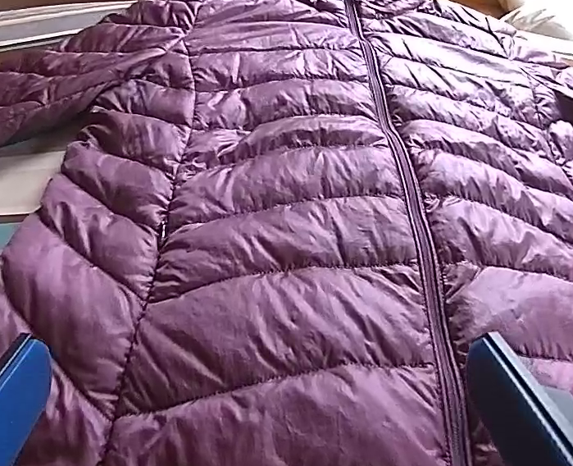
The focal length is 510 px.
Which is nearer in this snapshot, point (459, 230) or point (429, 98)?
point (459, 230)

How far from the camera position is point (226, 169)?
316mm

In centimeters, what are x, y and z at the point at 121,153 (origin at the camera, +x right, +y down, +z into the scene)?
(-11.3, -5.4, 33.2)

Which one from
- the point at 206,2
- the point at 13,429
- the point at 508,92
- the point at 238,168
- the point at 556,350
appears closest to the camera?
the point at 13,429

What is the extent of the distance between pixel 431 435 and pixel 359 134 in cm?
22.2

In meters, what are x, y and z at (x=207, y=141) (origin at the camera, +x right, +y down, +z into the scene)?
(-0.054, -0.063, 0.340)

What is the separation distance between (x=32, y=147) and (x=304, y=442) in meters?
0.329

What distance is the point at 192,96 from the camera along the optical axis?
0.378 m

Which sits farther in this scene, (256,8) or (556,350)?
(256,8)

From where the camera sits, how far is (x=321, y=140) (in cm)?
34.2

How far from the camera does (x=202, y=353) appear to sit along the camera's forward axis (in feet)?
0.620

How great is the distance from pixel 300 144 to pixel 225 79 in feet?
0.366

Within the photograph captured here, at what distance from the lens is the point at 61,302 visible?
0.201 meters

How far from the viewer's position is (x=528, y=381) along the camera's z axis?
90 mm

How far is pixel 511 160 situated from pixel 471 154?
0.029 meters

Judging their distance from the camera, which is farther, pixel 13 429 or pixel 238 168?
pixel 238 168

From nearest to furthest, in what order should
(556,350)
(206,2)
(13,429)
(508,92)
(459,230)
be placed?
(13,429), (556,350), (459,230), (508,92), (206,2)

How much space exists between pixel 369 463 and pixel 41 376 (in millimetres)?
115

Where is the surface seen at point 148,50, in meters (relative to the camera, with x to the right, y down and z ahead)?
(-0.121, -0.161, 0.415)

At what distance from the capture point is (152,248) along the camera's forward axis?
0.250m

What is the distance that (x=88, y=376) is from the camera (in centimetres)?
18.5

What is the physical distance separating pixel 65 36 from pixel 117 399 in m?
0.474

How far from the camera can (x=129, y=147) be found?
33.2 cm
